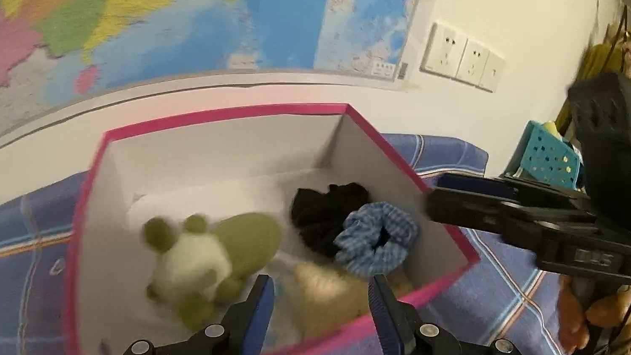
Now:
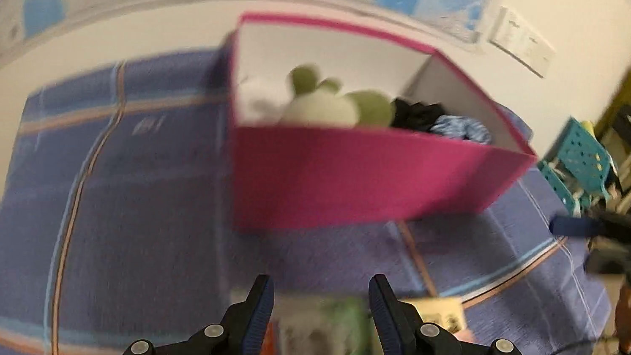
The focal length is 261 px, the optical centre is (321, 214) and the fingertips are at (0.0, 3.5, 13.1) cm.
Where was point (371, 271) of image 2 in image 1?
out of view
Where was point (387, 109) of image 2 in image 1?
[274, 229]
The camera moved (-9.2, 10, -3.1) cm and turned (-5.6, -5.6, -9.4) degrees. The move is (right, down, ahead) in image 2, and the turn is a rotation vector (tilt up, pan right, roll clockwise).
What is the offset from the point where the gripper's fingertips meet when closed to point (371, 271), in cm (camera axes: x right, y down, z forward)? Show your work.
Same point in image 1: out of view, so can't triangulate
Depth by eye ≈ 20.5 cm
Right of the camera ≈ 4.1 cm
Down from the camera ≈ 4.7 cm
Offset = (right, down, depth) - fingertips = (4.1, 4.7, 20.5) - (0.0, 3.5, 13.1) = (4.1, 1.2, 7.4) cm
Between the fingers? no
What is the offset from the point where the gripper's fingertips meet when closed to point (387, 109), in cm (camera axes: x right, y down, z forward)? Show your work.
Same point in image 1: (274, 229)
Lens distortion: too large to triangulate
Depth by eye ≈ 25.5 cm
Right of the camera ≈ 7.0 cm
Down from the camera ≈ -11.1 cm
Offset = (right, down, depth) - fingertips = (7.0, -11.1, 25.5) - (0.0, 3.5, 13.1) = (7.0, -14.6, 12.4) cm
Between the fingers? no
